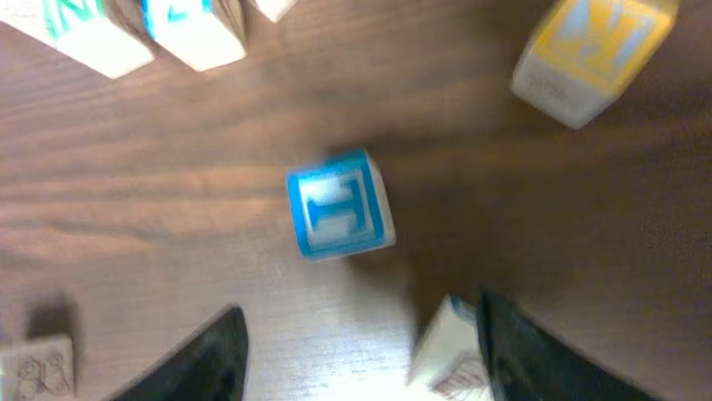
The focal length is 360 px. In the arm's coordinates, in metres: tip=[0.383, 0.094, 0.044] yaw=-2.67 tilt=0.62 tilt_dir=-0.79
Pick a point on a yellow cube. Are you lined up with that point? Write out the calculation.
Yellow cube: pixel (596, 38)
Where the gripper would land if it went straight down: (380, 305)
Error right in the image: about 0.074 m
Error up in the image: about 0.087 m
Image right, in the arm's axes = (cos(yaw), sin(yaw)) = (cos(-2.67), sin(-2.67)) = (-0.891, -0.454)
Image up, in the arm's axes = (-sin(yaw), cos(yaw)) = (0.454, -0.891)
Move = error right * image right + error up * image up = 0.074 * (-0.891, -0.454) + 0.087 * (0.454, -0.891) = (-0.026, -0.111) m
New position = tip + move = (0.383, 0.094) + (-0.026, -0.111) = (0.357, -0.017) m
Length of the move = sqrt((-0.026)^2 + (-0.111)^2) = 0.114 m
Lined up (within 0.02 m)? 0.114 >= 0.02, so no
